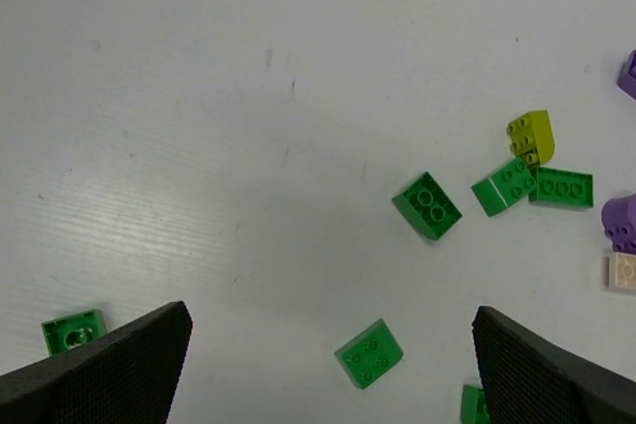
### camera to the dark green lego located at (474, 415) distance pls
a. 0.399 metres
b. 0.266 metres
a

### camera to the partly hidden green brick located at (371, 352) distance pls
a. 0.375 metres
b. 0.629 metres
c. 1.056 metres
a

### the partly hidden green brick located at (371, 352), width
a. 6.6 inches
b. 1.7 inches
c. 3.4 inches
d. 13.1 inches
b

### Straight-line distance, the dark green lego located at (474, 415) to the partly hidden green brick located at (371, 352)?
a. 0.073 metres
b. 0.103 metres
b

